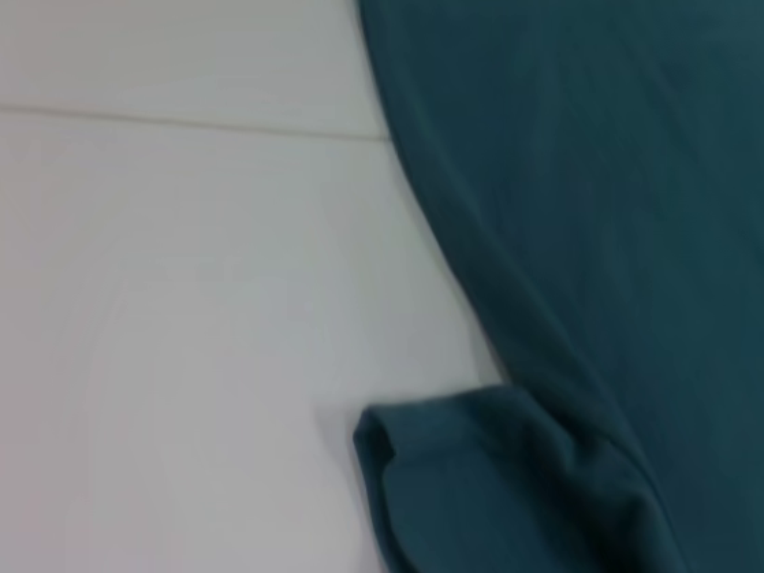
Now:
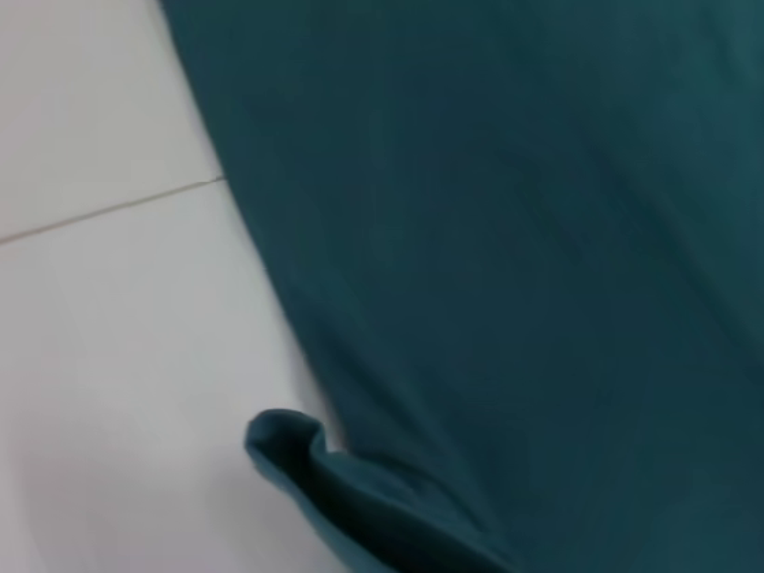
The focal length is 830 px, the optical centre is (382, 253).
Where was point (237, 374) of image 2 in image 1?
[370, 305]
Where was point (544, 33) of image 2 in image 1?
[700, 123]
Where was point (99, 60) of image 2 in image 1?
[286, 14]
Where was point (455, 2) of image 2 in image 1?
[620, 73]
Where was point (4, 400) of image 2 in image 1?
[134, 252]
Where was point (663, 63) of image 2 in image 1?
out of view
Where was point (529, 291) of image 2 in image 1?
[673, 326]
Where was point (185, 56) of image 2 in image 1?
[366, 35]
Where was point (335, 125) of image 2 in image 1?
[497, 130]
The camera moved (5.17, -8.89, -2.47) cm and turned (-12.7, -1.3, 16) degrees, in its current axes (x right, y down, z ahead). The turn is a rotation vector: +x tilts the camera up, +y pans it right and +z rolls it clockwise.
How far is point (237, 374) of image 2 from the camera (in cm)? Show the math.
Same point in image 1: (370, 305)
Lens distortion: small
Without the rotation = (370, 305) rotated by (12.7, 1.3, -16) degrees = (378, 121)
Shift in y = 121 - 374 = -253 px
Pixels from centre = 121 - 253 = -132 px
Depth = (focal length · move down - pixels from centre · move ahead) / shift = (830 · (-8.89) - (-132) · (-2.47)) / (-253) = (-7378.7 - 326.04) / (-253) = -7704.74 / (-253) = 30.5 cm
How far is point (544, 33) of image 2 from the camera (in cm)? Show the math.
Same point in image 1: (700, 123)
Lens distortion: small
Without the rotation = (700, 123) rotated by (12.7, 1.3, -16) degrees = (667, -171)
Shift in y = -171 - 33 = -204 px
Pixels from centre = -171 - 253 = -424 px
Depth = (focal length · move down - pixels from centre · move ahead) / shift = (830 · (-8.89) - (-424) · (-2.47)) / (-204) = (-7378.7 - 1047.28) / (-204) = -8425.98 / (-204) = 41.3 cm
